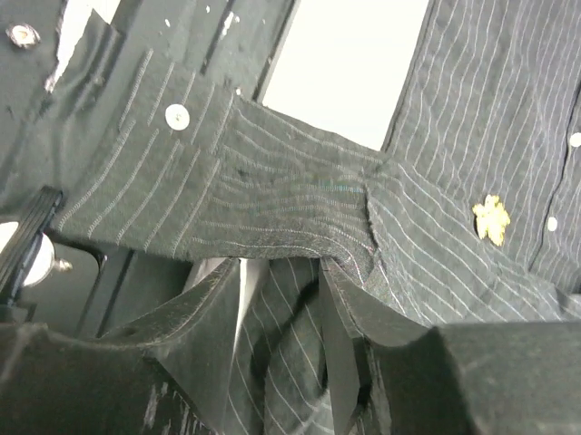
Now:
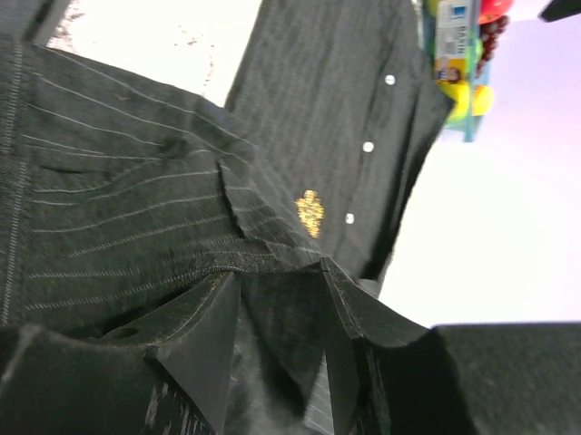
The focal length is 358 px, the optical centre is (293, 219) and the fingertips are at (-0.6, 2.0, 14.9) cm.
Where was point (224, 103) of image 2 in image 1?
[384, 137]
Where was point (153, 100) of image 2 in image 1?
[312, 138]
